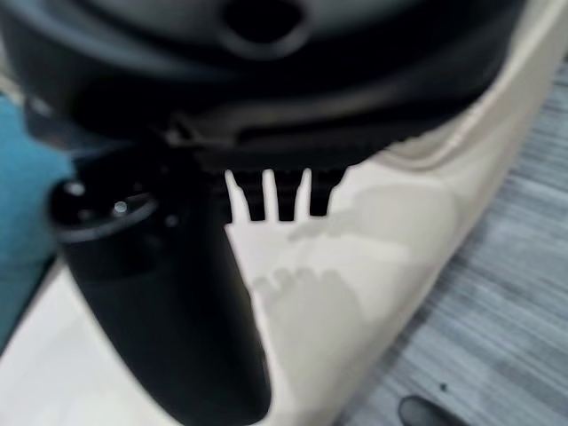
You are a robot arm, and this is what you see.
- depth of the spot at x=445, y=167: 8.3 inches.
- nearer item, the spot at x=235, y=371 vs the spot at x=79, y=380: The spot at x=235, y=371.
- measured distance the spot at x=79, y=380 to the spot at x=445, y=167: 17.1 inches.
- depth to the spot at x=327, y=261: 9.2 inches.
